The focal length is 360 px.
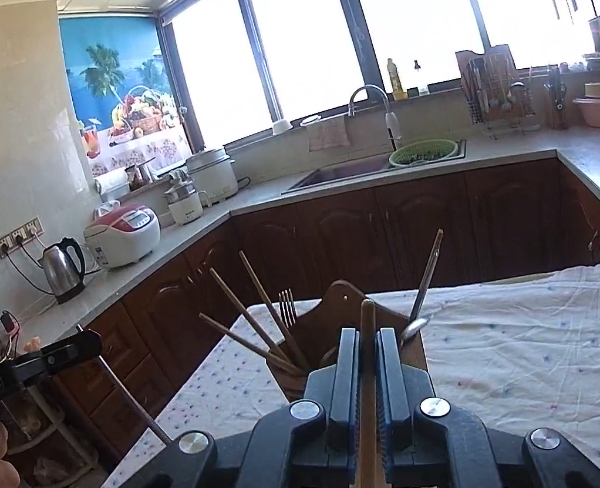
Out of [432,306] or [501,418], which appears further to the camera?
[432,306]

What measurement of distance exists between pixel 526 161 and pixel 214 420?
1224mm

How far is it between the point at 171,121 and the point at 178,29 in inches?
28.67

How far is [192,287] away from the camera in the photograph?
1.465 metres

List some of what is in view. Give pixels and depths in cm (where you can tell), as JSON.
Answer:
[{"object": "wooden utensil holder", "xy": [297, 374], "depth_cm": 35.3}, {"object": "wooden chopstick", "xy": [368, 460]}]

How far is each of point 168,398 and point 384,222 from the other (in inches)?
43.56

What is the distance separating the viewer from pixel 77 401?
92.2 centimetres

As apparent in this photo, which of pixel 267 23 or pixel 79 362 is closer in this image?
pixel 79 362

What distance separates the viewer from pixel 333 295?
0.364m

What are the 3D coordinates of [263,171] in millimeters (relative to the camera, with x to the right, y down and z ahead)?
(-231, -443, 2215)

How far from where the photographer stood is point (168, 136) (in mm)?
2298

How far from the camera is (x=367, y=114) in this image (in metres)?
1.774

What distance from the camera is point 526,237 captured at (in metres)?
1.176

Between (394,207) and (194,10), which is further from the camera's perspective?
(194,10)

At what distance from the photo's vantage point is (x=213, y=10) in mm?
2083

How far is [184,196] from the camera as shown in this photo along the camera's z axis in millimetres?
1745

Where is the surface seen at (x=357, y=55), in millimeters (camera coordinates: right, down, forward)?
(293, -1071, 1841)

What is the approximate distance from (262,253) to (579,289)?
1.446m
